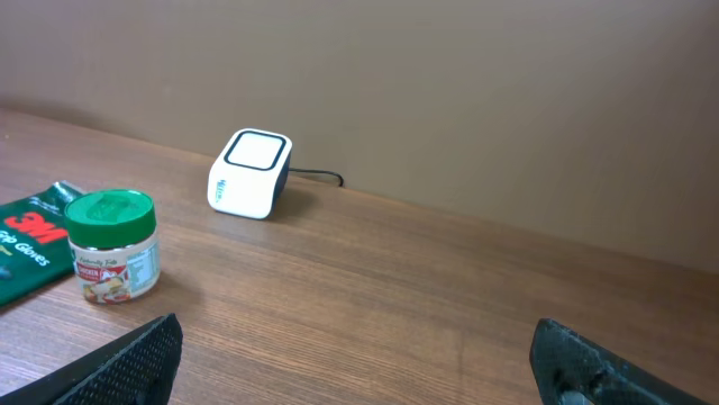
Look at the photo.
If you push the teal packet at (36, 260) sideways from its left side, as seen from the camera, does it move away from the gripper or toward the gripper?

toward the gripper

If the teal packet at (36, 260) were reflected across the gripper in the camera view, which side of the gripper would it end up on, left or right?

right

